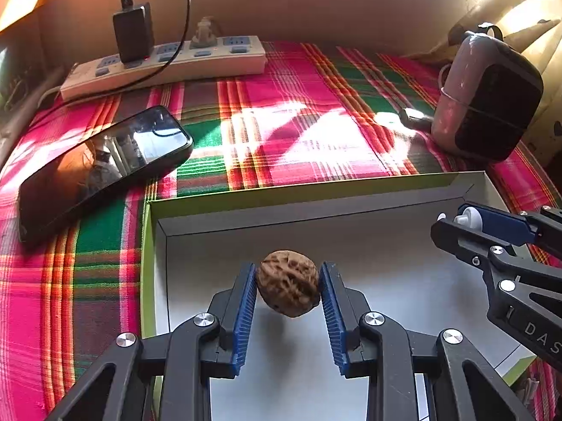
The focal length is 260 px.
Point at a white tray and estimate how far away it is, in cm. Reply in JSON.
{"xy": [373, 211], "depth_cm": 17.3}
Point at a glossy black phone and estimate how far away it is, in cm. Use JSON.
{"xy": [104, 164], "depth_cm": 16.0}
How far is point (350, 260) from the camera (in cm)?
15.1
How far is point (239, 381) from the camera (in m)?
0.105
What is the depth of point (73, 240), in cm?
13.3
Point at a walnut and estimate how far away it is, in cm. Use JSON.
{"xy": [288, 289], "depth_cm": 10.2}
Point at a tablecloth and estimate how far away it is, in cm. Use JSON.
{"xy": [287, 126], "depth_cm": 22.0}
